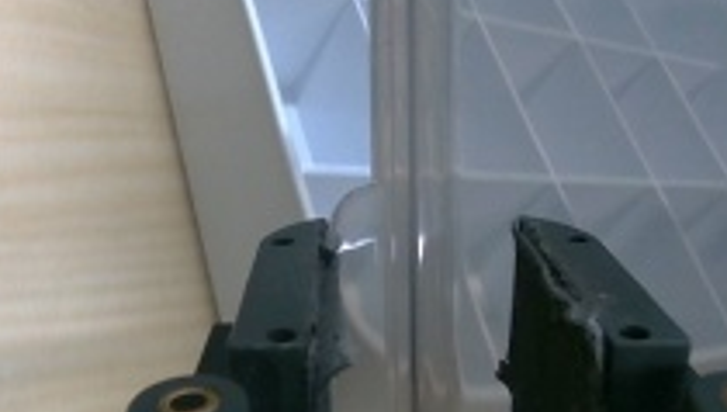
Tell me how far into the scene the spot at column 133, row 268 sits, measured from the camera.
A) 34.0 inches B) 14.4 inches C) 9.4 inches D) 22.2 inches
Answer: C) 9.4 inches
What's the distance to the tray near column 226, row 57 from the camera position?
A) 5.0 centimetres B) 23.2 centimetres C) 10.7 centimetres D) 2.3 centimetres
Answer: B) 23.2 centimetres
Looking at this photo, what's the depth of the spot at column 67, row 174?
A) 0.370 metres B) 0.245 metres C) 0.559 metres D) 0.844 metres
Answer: B) 0.245 metres
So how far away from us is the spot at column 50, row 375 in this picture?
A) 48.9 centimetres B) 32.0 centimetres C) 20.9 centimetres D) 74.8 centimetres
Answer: C) 20.9 centimetres
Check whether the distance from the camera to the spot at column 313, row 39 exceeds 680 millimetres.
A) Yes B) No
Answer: B) No
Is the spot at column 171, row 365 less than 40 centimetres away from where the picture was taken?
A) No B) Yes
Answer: B) Yes
